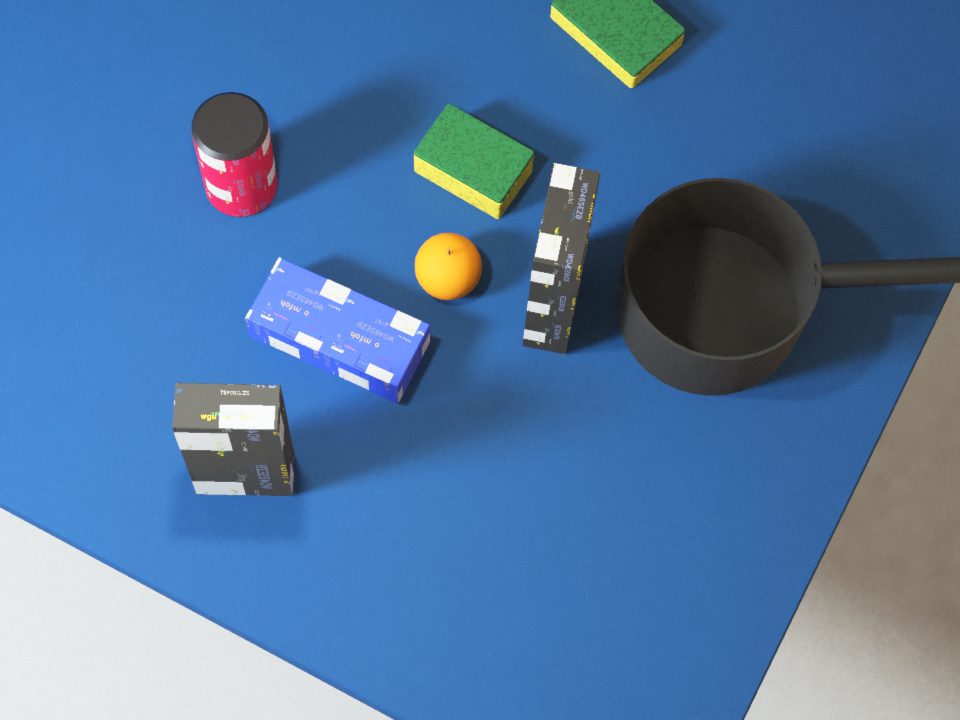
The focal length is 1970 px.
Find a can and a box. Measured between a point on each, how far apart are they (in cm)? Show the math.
Can: at (235, 153), depth ~ 168.4 cm
Box: at (560, 257), depth ~ 158.4 cm
Difference across the image ~ 28.9 cm
Depth difference = 168.4 - 158.4 = 10.0 cm
Total distance = sqrt(difference across the image**2 + depth difference**2) = sqrt(28.9**2 + 10.0**2) = 30.6 cm
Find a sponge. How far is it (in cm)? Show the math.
Pixel: (473, 161)
Edges: (426, 133), (520, 188)
Size in pixels = sqrt((520 - 426)**2 + (188 - 133)**2) = 109 px
Physical size ~ 9.9 cm
Distance = focal length * physical size / size in pixels = 1970 * 9.9 / 109 = 178.9 cm
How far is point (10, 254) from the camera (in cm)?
177.8
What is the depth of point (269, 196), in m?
1.79
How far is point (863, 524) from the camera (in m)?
2.39
